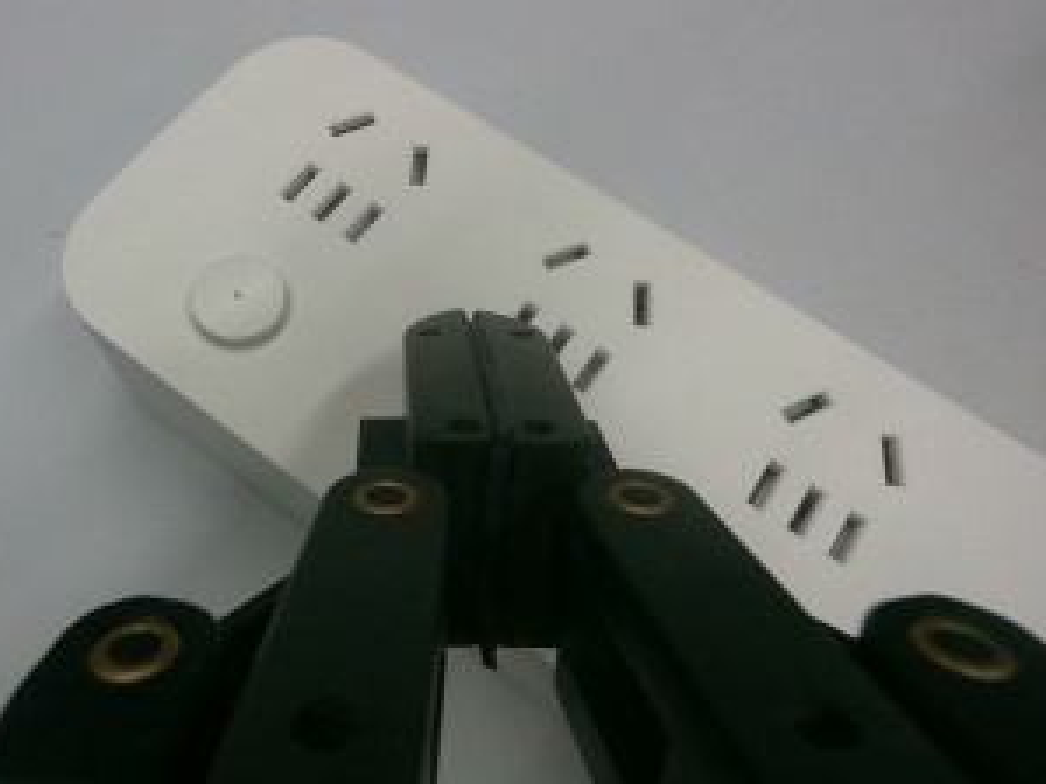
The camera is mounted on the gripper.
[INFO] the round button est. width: 0.6 in
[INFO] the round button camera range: 4.4 in
